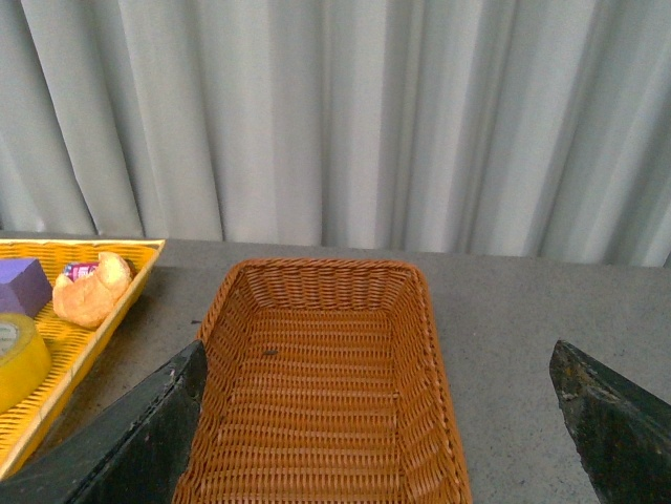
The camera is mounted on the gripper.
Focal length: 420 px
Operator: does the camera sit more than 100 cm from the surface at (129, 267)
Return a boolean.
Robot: False
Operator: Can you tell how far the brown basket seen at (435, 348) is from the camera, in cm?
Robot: 40.6
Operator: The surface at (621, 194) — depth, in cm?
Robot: 62.1
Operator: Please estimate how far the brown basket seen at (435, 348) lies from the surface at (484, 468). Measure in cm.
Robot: 11.2
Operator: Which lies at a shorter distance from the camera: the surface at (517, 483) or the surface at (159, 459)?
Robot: surface at (159, 459)
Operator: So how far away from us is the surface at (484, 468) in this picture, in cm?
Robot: 36.6
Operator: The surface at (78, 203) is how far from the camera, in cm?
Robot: 70.0
